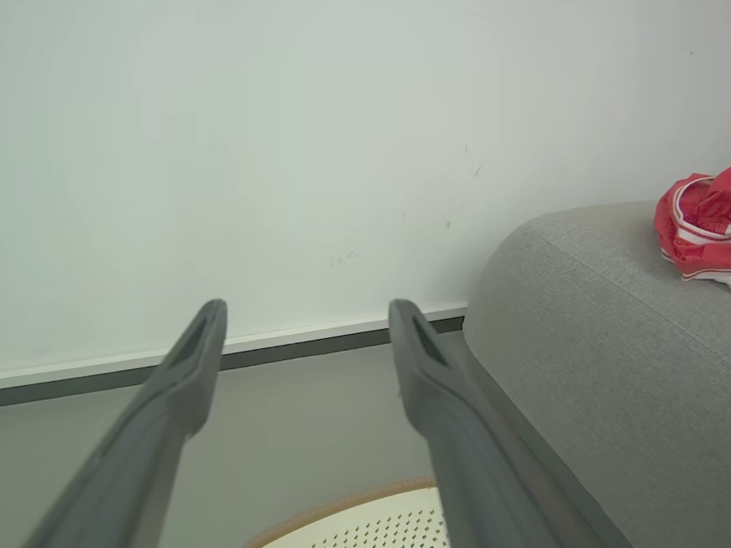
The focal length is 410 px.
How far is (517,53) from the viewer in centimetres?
61.7

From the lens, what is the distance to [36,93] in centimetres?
40.0

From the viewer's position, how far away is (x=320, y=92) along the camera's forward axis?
0.533 meters

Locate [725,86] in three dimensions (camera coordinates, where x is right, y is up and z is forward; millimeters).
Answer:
(651, 339, 806)

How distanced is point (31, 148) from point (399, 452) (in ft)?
2.123

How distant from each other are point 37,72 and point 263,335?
0.476 metres

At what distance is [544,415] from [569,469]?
0.069 meters

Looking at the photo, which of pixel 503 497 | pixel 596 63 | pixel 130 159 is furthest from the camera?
pixel 596 63

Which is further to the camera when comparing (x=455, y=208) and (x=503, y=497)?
(x=455, y=208)

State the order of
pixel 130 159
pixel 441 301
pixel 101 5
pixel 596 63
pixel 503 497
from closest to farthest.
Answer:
pixel 503 497
pixel 101 5
pixel 130 159
pixel 596 63
pixel 441 301

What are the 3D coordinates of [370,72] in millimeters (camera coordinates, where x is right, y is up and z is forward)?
(6, 264, 547)

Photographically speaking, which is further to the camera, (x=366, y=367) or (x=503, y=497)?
(x=366, y=367)

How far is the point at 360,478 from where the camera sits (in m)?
0.576

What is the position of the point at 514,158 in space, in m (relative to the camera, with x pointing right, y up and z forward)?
(0.243, 0.190, 0.711)

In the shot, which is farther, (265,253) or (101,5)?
(265,253)

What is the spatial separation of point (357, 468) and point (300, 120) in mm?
503

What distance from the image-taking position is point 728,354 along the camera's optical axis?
404 mm

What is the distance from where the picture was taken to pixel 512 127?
678 millimetres

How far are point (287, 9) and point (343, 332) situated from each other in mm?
502

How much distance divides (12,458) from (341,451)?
487mm

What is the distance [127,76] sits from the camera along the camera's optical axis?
0.432 meters

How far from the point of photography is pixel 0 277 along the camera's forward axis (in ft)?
1.533

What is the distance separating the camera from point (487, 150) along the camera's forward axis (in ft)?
2.241
